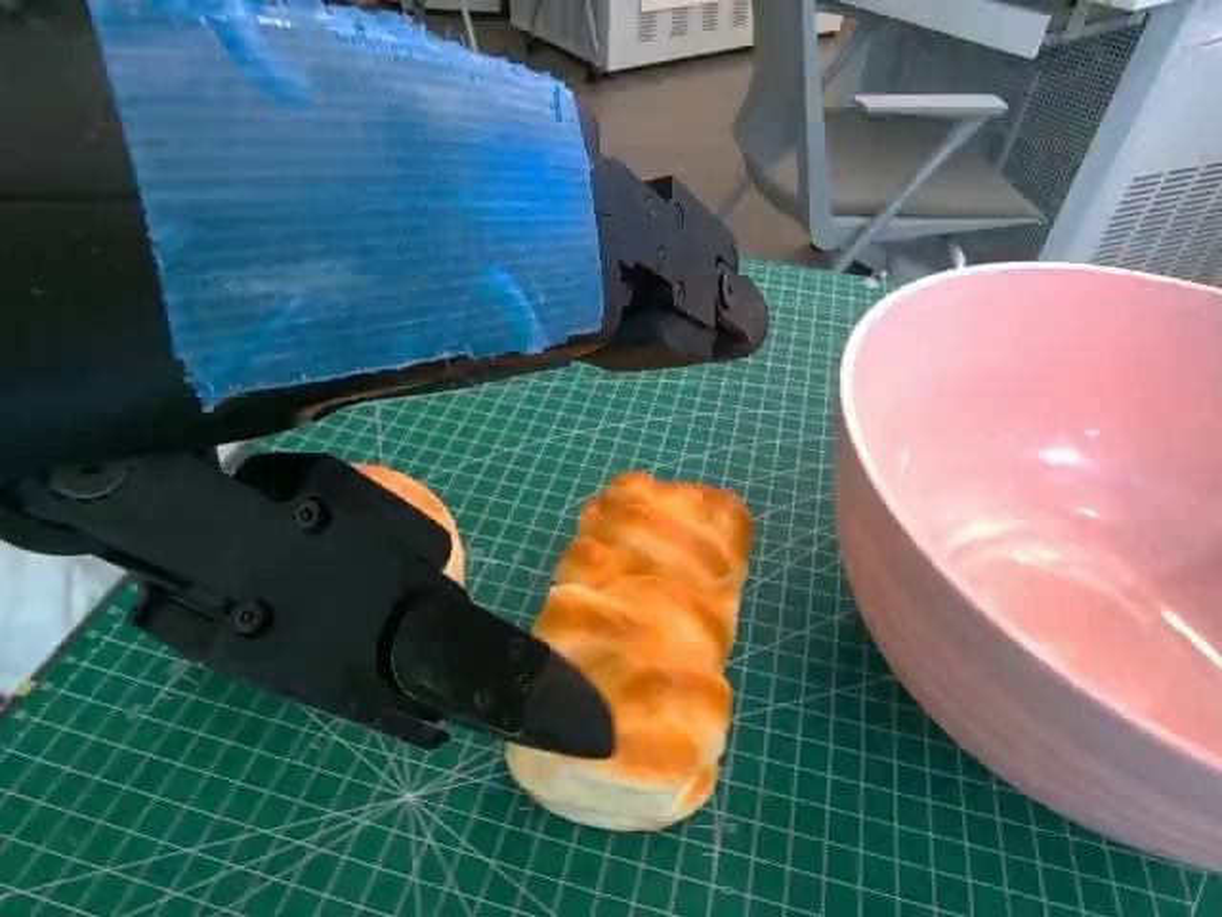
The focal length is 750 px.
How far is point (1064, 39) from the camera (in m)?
1.112
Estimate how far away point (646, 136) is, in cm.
248.1
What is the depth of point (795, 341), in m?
0.393
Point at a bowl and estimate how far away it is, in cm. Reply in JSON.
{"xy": [1041, 554], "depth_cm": 27.8}
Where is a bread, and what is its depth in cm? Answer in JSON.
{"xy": [640, 640], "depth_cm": 20.2}
